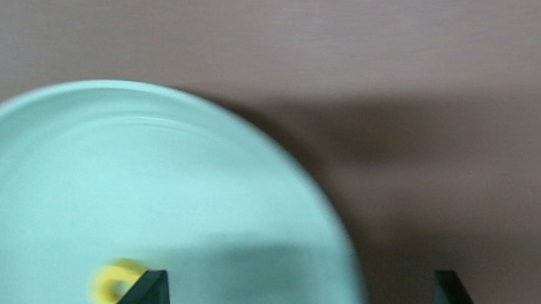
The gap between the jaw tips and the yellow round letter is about 9.3 cm.
